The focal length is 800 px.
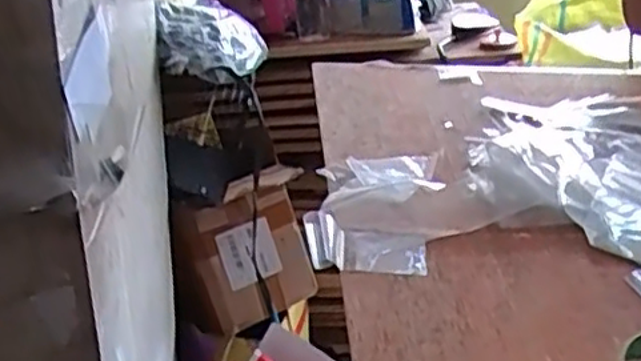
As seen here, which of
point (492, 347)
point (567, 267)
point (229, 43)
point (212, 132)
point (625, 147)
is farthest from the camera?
point (212, 132)

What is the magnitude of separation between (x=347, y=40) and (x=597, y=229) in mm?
959

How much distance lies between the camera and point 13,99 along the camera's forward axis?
2.219ft

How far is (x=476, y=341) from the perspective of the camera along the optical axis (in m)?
0.478

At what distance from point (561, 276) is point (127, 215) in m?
0.539

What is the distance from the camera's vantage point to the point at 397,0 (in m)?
1.480

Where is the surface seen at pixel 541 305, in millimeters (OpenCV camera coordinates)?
(145, 82, 513)

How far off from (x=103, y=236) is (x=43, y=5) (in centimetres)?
22.8

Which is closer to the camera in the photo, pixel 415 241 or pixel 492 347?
pixel 492 347

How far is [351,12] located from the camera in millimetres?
1458

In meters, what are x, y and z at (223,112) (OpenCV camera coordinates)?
(-0.172, -0.120, 1.464)

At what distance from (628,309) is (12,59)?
506 millimetres

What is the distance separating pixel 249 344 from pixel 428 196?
830 millimetres

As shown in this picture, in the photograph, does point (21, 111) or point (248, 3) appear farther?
point (248, 3)

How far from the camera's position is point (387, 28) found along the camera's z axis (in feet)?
4.968

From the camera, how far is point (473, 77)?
96.7cm

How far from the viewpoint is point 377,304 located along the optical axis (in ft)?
1.671

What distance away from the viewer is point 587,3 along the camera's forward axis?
7.460ft

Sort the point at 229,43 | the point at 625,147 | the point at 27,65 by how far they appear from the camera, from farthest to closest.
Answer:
the point at 229,43 > the point at 625,147 > the point at 27,65

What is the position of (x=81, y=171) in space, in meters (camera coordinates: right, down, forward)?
(-0.216, -0.007, 0.753)

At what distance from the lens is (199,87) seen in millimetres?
1489

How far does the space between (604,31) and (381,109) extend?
67.75 inches
